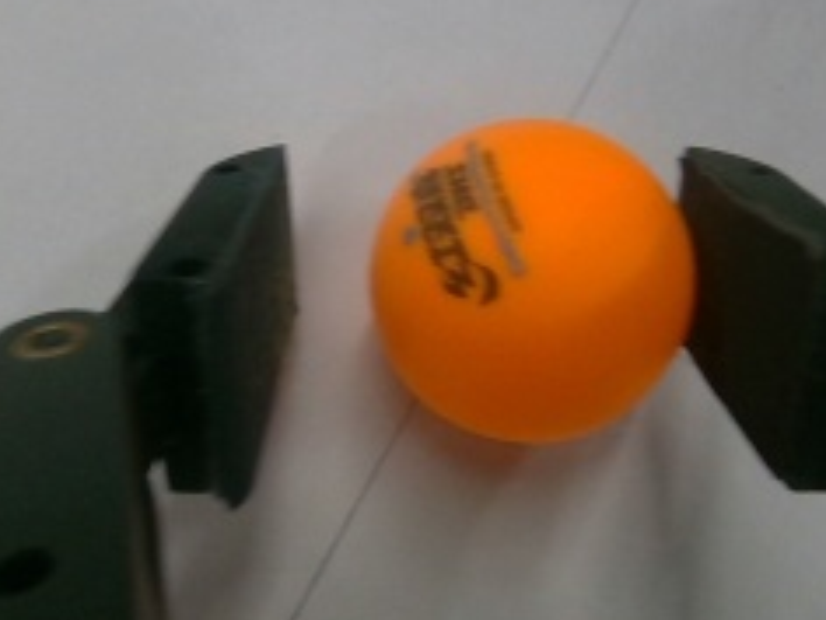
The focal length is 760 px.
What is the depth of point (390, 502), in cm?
10.1
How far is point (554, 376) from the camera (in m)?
0.081
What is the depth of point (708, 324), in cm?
9.3
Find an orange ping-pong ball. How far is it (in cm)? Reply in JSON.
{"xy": [533, 281], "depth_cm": 7.9}
